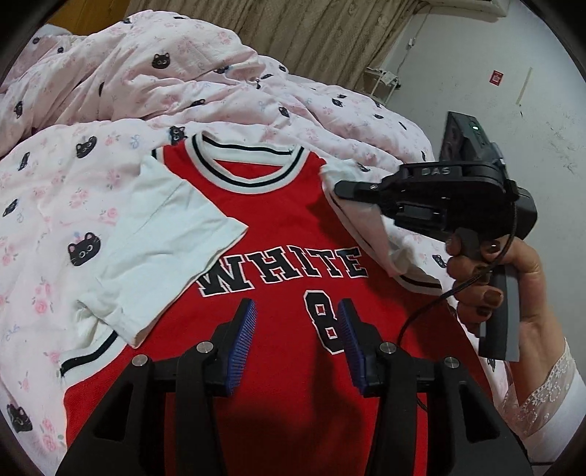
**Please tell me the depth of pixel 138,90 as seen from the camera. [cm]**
19.3 centimetres.

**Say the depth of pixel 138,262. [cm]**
12.6 centimetres.

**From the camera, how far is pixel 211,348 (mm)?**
75 millimetres.

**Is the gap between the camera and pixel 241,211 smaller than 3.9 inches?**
No.

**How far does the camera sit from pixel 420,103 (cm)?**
126.1 centimetres.

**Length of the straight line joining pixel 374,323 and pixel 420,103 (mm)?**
1833 millimetres.

